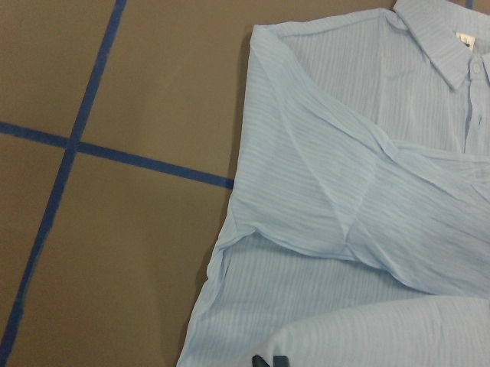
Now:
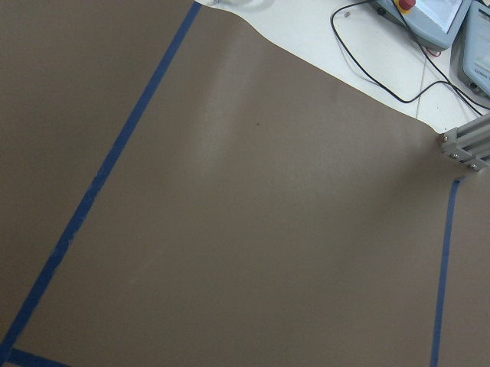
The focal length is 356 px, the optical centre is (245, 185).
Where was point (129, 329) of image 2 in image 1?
[172, 122]
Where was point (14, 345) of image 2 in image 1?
[81, 138]
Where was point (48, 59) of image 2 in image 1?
out of view
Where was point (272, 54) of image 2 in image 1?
out of view
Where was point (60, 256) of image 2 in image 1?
[101, 68]
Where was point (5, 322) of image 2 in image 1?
[69, 121]
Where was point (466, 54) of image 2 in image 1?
out of view
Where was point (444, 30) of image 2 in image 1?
out of view
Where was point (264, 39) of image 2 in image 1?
out of view
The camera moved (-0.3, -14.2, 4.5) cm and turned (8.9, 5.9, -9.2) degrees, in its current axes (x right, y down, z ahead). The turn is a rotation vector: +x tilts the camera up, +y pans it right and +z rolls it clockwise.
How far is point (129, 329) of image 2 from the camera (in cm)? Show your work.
Same point in image 1: (172, 122)
Lens distortion: small
Corrected for the turn = (172, 122) rotated by (-8.9, -5.9, 9.2) degrees = (141, 163)
Shift in y = 163 − 329 = -166 px
Pixels from centre = 163 − 185 = -22 px
Depth = (focal length × move down − pixels from centre × move ahead) ÷ shift = (356 × (-14.2) − (-22) × 4.5) ÷ (-166) = (-5055.2 − (-99)) ÷ (-166) = -4956.2 ÷ (-166) = 29.9 cm
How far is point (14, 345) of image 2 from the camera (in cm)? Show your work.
Same point in image 1: (81, 138)
Lens distortion: small
Corrected for the turn = (81, 138) rotated by (-8.9, -5.9, 9.2) degrees = (43, 163)
Shift in y = 163 − 345 = -182 px
Pixels from centre = 163 − 185 = -22 px
Depth = (focal length × move down − pixels from centre × move ahead) ÷ shift = (356 × (-14.2) − (-22) × 4.5) ÷ (-182) = (-5055.2 − (-99)) ÷ (-182) = -4956.2 ÷ (-182) = 27.2 cm
